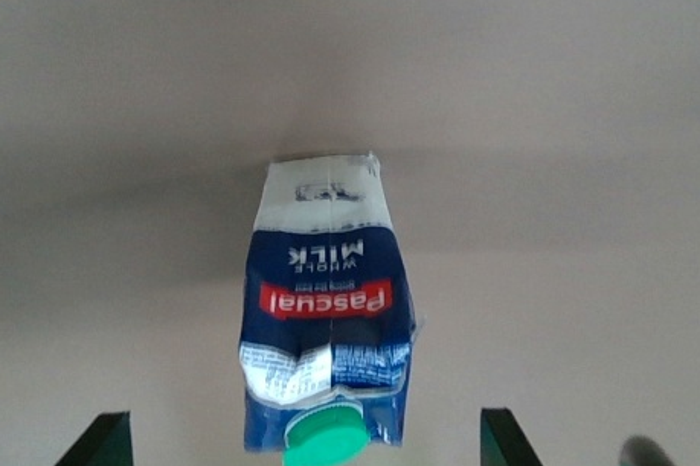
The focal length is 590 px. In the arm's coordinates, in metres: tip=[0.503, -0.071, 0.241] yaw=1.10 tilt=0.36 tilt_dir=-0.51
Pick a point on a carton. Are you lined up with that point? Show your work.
Carton: at (328, 311)
Where the gripper would land: (328, 122)
Gap right in the picture ≈ 0.004 m
Gap up in the picture ≈ -0.019 m
Picture right, in the arm's axes = (cos(yaw), sin(yaw)) = (cos(1.10), sin(1.10)) = (0.454, 0.891)
Picture up, in the arm's axes = (-sin(yaw), cos(yaw)) = (-0.891, 0.454)
Move = gap right × picture right + gap up × picture up = 0.004 × (0.454, 0.891) + (-0.019) × (-0.891, 0.454) = (0.019, -0.005) m
New position = tip + move = (0.503, -0.071) + (0.019, -0.005) = (0.522, -0.076) m
Distance to move = √(0.019² + (-0.005)²) = 0.01965 m
Lined up (within 0.02 m)? 0.01965 < 0.02, so yes
